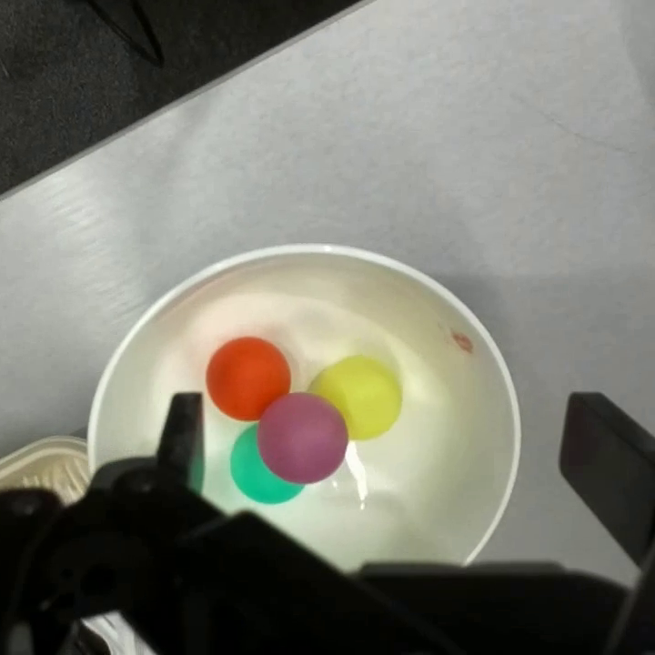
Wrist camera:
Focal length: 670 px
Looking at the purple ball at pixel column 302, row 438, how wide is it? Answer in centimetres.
4.1 centimetres
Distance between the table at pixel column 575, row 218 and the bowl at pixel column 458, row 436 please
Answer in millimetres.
121 millimetres
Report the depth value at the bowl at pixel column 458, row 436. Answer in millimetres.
310 millimetres
